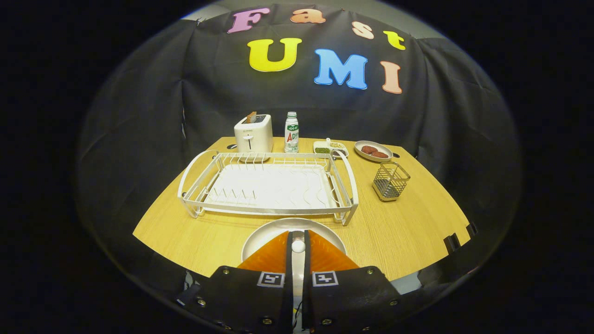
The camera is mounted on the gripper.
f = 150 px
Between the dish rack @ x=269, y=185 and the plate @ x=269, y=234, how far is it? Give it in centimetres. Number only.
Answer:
18.6
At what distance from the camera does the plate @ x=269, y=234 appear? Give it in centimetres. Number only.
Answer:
27.9
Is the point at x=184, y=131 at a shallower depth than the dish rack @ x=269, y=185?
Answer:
nope
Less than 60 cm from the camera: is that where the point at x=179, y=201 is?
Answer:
yep
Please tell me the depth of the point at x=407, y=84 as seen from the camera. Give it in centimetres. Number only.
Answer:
70.5
